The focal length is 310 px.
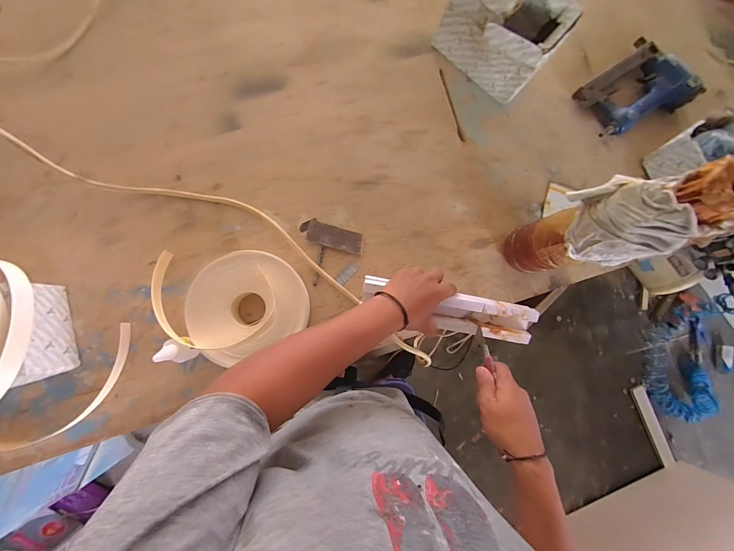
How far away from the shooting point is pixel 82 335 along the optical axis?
18.81 inches

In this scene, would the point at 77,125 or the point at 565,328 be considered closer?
the point at 77,125

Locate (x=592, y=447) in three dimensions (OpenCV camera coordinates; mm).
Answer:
(1053, 801, 1448)

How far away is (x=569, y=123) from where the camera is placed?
62.3cm

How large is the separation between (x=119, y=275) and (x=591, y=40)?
1.005 m

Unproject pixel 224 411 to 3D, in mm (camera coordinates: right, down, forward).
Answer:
(-117, 112, 256)

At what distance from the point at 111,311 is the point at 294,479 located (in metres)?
0.435

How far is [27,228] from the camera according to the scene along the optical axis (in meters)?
0.481

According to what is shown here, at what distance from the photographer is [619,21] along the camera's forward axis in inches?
25.94

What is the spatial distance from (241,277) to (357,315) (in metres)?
0.200

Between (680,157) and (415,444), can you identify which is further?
(680,157)

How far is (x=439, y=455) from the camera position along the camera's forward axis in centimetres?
33.3

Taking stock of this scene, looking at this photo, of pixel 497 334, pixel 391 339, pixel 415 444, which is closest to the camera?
pixel 415 444

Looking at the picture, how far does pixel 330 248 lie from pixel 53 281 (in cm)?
42.4

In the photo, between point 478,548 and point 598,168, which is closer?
point 478,548

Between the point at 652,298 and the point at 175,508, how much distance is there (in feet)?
6.504

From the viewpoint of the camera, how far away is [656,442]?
1474 mm

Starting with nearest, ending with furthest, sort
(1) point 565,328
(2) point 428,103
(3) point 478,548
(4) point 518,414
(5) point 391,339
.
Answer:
1. (3) point 478,548
2. (4) point 518,414
3. (5) point 391,339
4. (2) point 428,103
5. (1) point 565,328

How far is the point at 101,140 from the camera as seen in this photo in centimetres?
51.7

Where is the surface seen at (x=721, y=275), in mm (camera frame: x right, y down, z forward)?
(1346, 1, 1177)

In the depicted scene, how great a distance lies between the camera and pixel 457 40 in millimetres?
561

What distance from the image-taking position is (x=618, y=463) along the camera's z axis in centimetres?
144.0

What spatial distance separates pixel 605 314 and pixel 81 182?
6.362 feet
